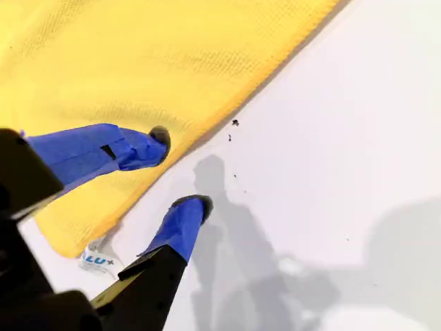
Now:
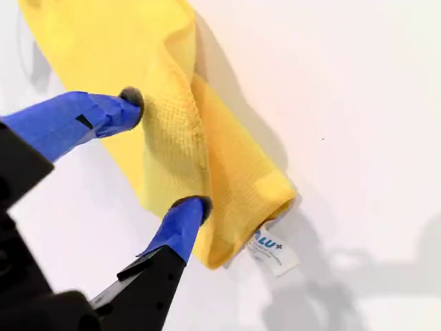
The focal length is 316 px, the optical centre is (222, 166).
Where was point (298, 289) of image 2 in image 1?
hidden
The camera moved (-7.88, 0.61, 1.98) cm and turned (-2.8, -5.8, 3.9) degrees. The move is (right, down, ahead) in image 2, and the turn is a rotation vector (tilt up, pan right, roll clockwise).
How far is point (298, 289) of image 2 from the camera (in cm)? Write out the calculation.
In image 1: hidden, so can't triangulate
Depth by eye ≈ 19.0 cm
